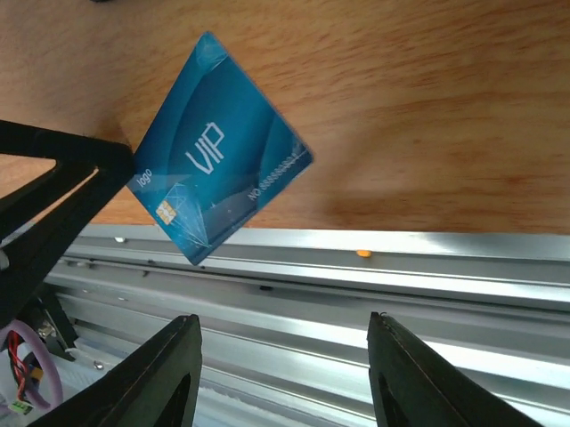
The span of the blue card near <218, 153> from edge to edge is 0.053 meters.
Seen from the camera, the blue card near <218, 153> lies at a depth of 0.127 meters.
